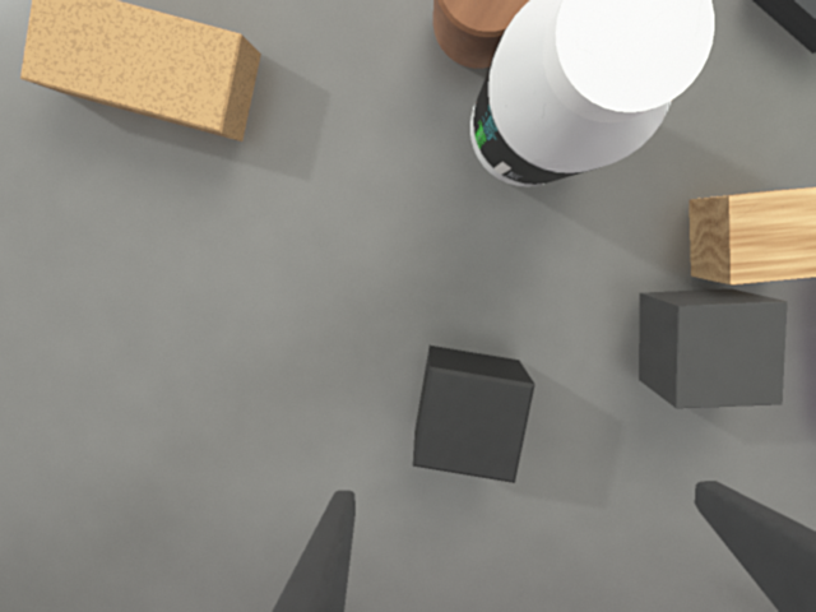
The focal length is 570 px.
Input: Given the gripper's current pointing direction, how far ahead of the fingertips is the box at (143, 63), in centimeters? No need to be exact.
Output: 9 cm
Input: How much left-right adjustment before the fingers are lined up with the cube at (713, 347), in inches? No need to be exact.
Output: 3 in to the right
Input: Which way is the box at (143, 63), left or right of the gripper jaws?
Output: Left
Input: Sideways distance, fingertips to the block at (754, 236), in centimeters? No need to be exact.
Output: 9 cm to the right
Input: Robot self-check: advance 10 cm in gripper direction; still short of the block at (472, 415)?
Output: Nope
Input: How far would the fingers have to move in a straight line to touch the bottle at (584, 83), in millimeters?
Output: 88 mm
